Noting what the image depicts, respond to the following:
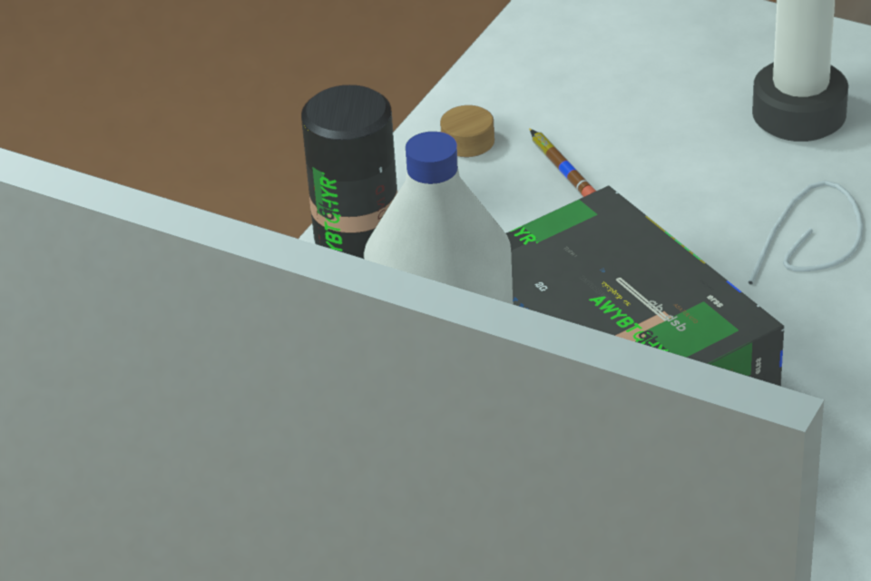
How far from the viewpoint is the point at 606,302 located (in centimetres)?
163.9

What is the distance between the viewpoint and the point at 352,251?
1.793m

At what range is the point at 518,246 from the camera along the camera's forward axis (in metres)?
1.691

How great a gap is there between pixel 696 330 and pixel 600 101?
1.259 ft

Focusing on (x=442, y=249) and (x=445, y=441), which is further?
(x=442, y=249)

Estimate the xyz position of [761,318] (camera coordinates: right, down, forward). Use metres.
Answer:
(0.219, 0.019, 1.619)

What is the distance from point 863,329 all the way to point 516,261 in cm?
25.7

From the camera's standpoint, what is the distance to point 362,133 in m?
1.728

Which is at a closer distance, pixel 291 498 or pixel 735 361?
pixel 291 498

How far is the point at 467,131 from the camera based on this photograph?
188.9cm

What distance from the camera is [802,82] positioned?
6.141ft

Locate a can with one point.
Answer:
(348,164)

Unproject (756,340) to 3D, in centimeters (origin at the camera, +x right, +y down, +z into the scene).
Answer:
(21.4, 3.4, 160.4)

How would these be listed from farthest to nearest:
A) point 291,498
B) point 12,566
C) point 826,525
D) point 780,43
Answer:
point 780,43 → point 826,525 → point 12,566 → point 291,498

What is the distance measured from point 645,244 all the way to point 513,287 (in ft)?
0.334

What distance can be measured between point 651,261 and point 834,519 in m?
0.223

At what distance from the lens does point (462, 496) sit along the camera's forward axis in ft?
3.403

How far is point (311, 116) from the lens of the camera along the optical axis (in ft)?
5.718
